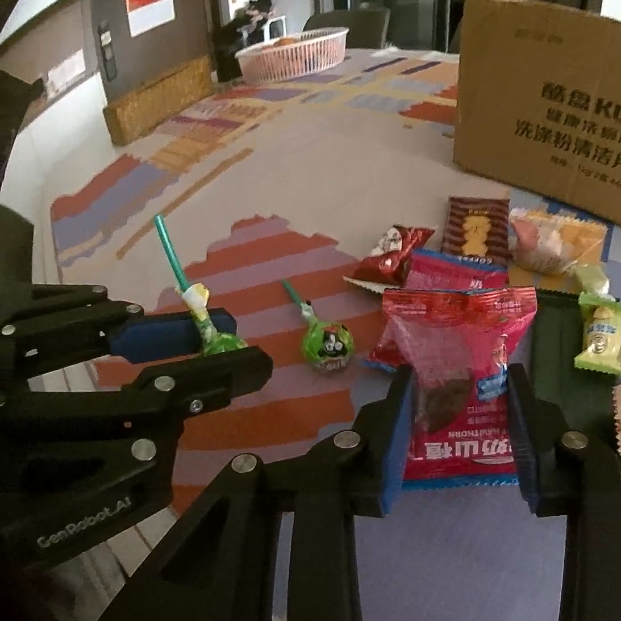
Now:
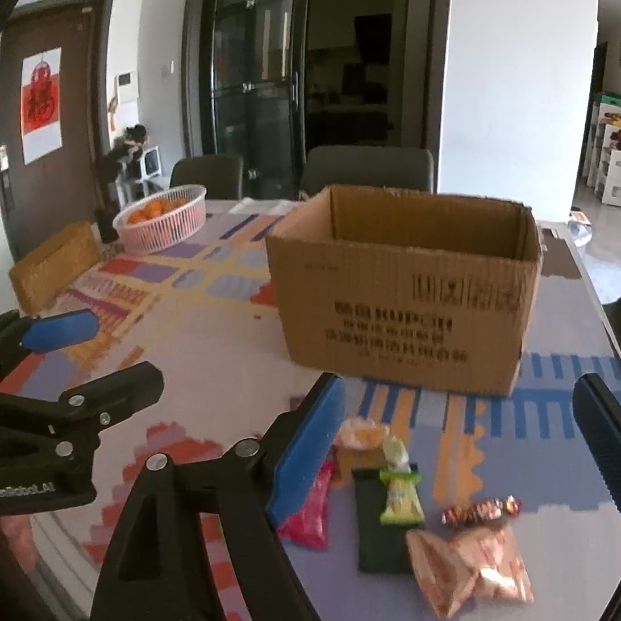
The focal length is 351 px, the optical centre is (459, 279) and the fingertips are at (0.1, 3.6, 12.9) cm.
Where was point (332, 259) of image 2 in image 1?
[557, 27]
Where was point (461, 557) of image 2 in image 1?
out of view
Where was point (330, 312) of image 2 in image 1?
[533, 97]
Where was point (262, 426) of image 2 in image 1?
[403, 225]
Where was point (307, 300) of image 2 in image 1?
[505, 79]
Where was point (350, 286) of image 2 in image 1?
[572, 65]
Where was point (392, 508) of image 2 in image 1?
[595, 347]
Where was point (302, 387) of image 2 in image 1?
[465, 191]
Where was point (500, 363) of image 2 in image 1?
out of view
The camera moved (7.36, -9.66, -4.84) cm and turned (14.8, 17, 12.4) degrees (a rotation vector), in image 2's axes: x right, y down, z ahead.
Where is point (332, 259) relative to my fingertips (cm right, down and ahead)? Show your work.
Same point in image 1: (557, 27)
Lens distortion: too large to triangulate
Depth ≈ 26.2 cm
Right of the camera ≈ -10.0 cm
Down from the camera ≈ -1.6 cm
From the fingertips = (right, down, depth) - fingertips = (-10.0, -1.6, 26.2) - (0.1, 3.6, 12.9) = (-10.1, -5.2, 13.3) cm
Between the fingers? no
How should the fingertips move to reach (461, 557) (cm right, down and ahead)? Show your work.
Same point in image 1: out of view, so can't triangulate
Depth ≈ 16.2 cm
Right of the camera ≈ 0.1 cm
Down from the camera ≈ 16.7 cm
From the fingertips = (right, down, depth) - fingertips = (0.1, 16.7, 16.2) - (0.1, 3.6, 12.9) = (0.0, 13.1, 3.3) cm
Between the fingers? no
